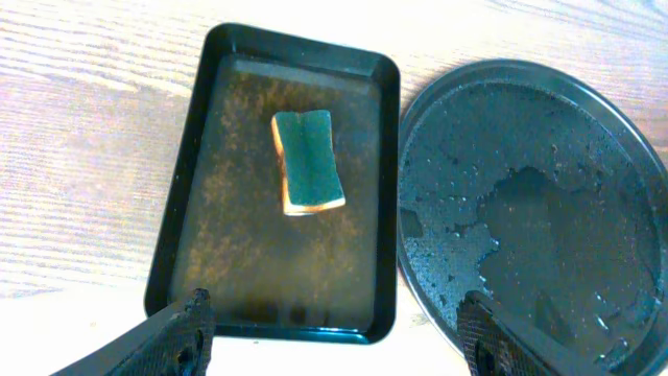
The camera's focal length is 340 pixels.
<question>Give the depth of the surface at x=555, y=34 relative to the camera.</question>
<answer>0.460 meters</answer>
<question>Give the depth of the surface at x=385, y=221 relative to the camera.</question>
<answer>0.314 meters</answer>
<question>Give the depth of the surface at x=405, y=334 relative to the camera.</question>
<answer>0.303 meters</answer>
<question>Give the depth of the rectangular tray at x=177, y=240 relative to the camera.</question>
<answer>0.282 meters</answer>
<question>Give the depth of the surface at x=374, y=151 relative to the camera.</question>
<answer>0.348 meters</answer>
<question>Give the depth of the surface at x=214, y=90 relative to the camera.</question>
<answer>0.327 meters</answer>
